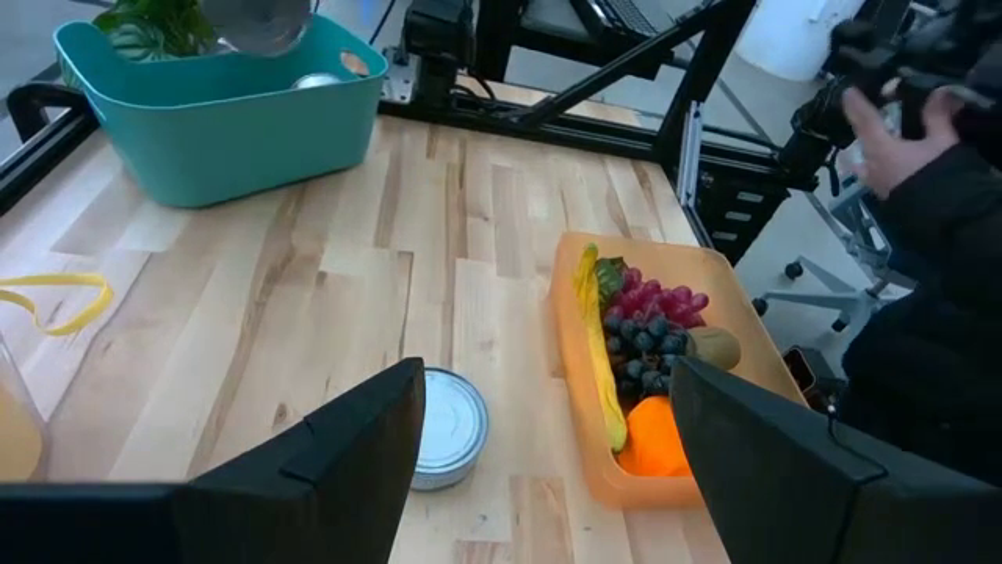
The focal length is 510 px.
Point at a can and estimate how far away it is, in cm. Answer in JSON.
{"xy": [454, 436], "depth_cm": 35.8}
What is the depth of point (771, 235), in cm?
246.4
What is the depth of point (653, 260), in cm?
52.8
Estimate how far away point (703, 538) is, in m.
0.383
